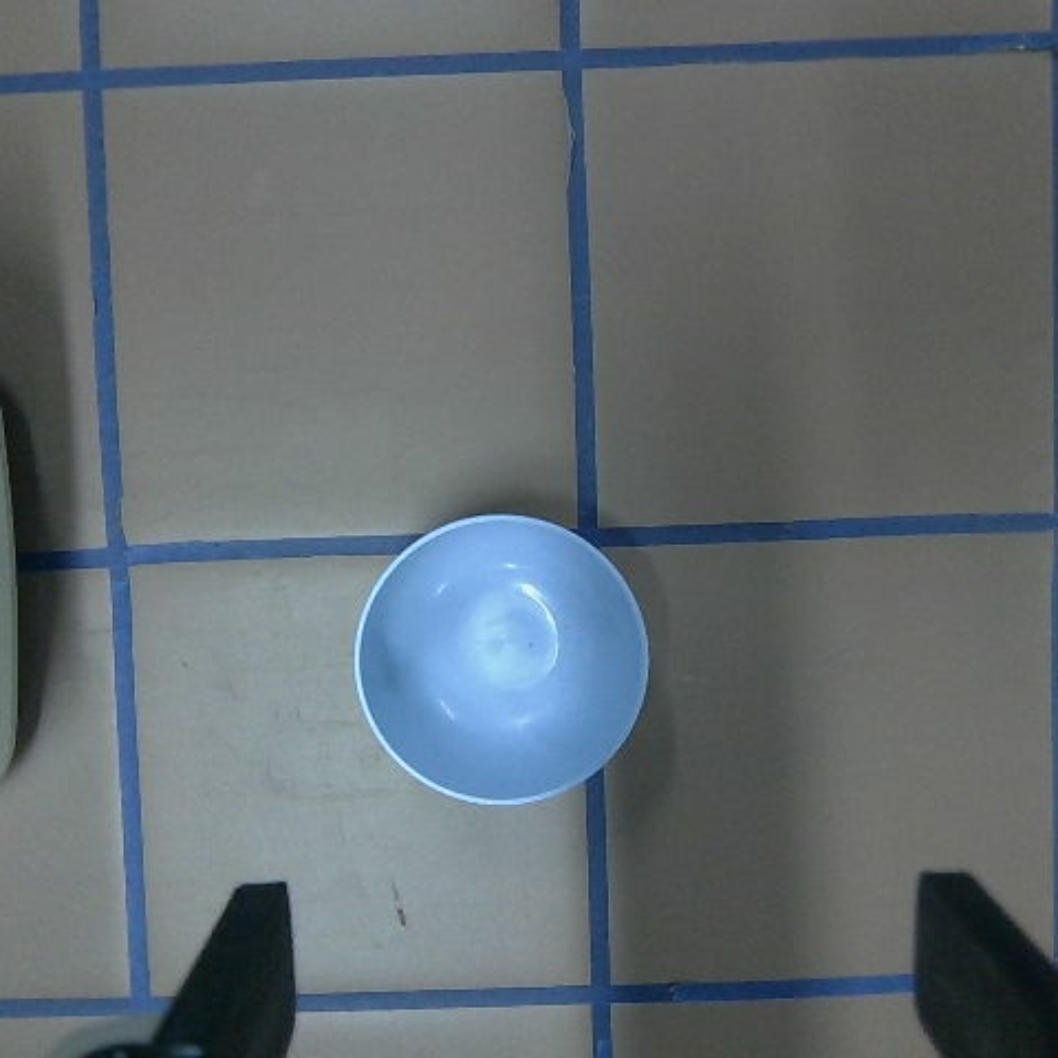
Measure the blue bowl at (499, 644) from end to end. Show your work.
Physical size ≈ 13.8 cm
Endpoints: (355, 660), (646, 660)
Apparent size = 646 - 355 = 291 px
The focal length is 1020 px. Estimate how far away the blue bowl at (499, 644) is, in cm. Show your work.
Distance = focal length * physical size / apparent size = 1020 * 13.8 / 291 = 48.4 cm
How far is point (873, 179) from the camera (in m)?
0.513
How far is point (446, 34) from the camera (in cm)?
51.2
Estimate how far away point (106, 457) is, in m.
0.525
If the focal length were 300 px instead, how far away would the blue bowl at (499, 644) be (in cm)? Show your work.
Distance = focal length * physical size / apparent size = 300 * 13.8 / 291 = 14.2 cm
